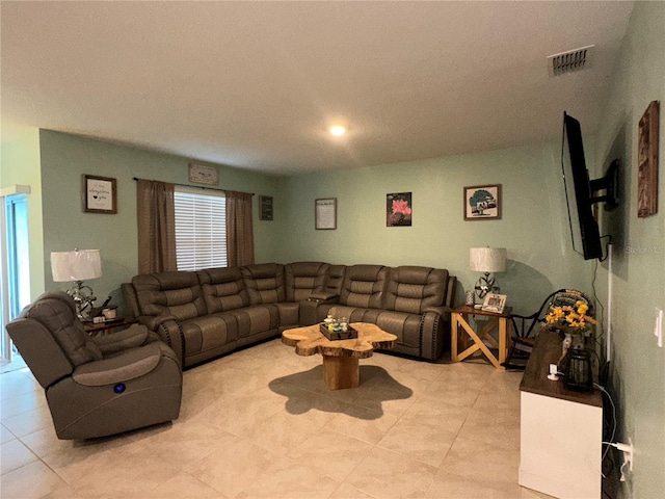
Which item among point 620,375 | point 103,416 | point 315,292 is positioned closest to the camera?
point 620,375

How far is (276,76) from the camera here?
2.27 meters

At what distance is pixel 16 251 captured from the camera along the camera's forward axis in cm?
410

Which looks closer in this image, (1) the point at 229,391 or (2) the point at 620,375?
(2) the point at 620,375

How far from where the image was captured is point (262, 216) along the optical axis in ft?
19.2

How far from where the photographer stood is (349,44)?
1.90 meters

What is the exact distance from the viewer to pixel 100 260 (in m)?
3.41

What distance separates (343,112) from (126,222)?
288 cm

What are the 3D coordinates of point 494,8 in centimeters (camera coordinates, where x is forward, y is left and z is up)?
(162, -75, 112)

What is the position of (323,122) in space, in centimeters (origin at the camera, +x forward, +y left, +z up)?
(318, 8, 117)

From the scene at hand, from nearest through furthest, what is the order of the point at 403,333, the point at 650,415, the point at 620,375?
the point at 650,415 < the point at 620,375 < the point at 403,333

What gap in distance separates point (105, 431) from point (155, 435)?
0.31 m

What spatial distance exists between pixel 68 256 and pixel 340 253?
11.5 ft

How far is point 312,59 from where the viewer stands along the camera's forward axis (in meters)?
2.06

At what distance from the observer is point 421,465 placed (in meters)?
2.13

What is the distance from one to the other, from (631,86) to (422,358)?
301 centimetres

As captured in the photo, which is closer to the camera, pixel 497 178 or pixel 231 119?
pixel 231 119

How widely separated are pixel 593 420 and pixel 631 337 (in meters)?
0.47

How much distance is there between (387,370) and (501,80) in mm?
2806

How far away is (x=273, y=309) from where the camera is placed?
15.8 feet

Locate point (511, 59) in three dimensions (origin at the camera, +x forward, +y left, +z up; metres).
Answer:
(2.09, -1.08, 1.14)

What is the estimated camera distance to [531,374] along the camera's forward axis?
2.13 m

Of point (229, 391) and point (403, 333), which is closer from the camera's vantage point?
point (229, 391)
